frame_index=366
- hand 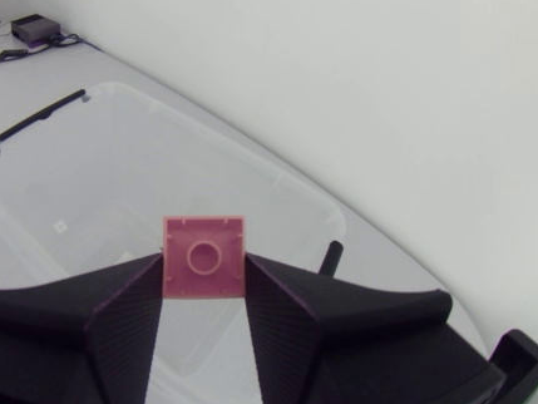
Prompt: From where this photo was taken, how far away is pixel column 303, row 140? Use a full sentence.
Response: From the viewpoint of this photo, pixel column 303, row 140 is 20.0 inches away.

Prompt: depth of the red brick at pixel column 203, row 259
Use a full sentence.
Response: The distance from the camera to the red brick at pixel column 203, row 259 is 3.9 inches.

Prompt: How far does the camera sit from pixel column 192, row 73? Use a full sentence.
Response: The estimated depth of pixel column 192, row 73 from the camera is 21.1 inches.

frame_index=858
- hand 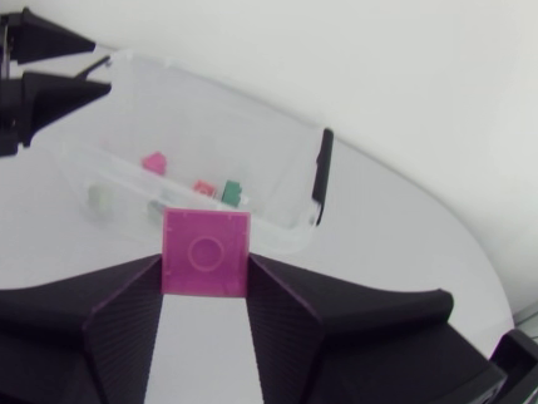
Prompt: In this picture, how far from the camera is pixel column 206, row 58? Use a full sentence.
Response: The z-distance from the camera to pixel column 206, row 58 is 22.7 inches.

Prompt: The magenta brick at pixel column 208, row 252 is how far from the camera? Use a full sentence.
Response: The depth at the magenta brick at pixel column 208, row 252 is 3.5 inches.

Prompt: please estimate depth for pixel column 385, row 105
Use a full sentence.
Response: From where the picture was taken, pixel column 385, row 105 is about 20.5 inches away.

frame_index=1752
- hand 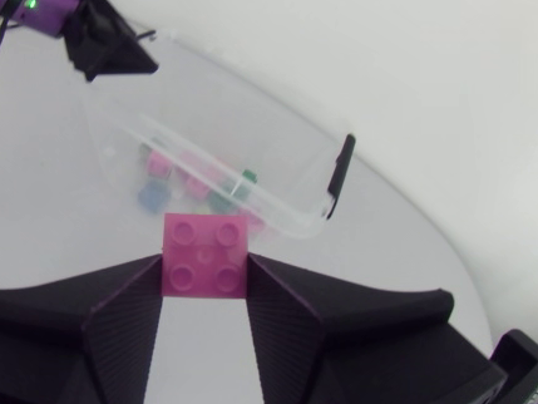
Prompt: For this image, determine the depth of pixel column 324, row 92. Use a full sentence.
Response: Seen from the camera, pixel column 324, row 92 lies at a depth of 22.4 inches.

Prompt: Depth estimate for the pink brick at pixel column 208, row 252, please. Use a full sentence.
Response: From the viewpoint of this photo, the pink brick at pixel column 208, row 252 is 3.9 inches away.

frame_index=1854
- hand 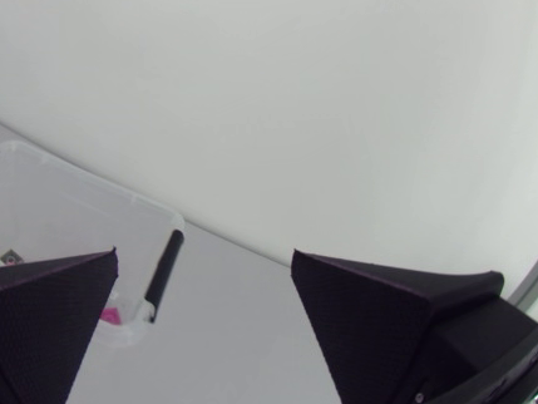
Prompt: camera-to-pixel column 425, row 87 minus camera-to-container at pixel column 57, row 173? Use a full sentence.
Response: The depth gap between the container at pixel column 57, row 173 and the farther pixel column 425, row 87 is 6.9 inches.

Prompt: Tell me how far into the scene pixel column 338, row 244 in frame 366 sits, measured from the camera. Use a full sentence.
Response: From the lens, pixel column 338, row 244 in frame 366 is about 8.2 inches away.

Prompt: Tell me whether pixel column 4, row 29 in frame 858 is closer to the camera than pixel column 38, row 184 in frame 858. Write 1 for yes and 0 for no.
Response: 1

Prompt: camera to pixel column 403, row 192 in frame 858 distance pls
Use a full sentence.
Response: In camera coordinates, pixel column 403, row 192 in frame 858 has a depth of 22.4 inches.

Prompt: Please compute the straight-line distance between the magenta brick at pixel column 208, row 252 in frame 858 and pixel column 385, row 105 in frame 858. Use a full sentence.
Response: The estimated distance from pixel column 385, row 105 in frame 858 to the magenta brick at pixel column 208, row 252 in frame 858 is 21.3 inches.

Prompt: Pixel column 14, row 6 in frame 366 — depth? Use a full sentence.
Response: The distance from the camera to pixel column 14, row 6 in frame 366 is 28.4 inches.

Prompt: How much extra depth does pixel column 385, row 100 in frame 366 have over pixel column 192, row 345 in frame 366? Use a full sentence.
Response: The front-to-back separation from pixel column 192, row 345 in frame 366 back to pixel column 385, row 100 in frame 366 is 4.2 inches.

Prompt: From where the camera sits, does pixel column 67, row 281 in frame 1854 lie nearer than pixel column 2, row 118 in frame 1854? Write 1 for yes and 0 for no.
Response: 1

